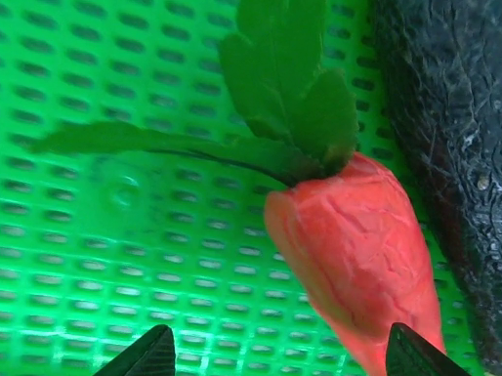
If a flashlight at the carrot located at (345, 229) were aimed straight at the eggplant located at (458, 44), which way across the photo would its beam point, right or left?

Right

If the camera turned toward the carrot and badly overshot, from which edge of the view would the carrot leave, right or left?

Left

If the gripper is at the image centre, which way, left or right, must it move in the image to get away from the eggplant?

Left

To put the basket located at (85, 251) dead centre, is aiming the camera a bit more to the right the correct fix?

No

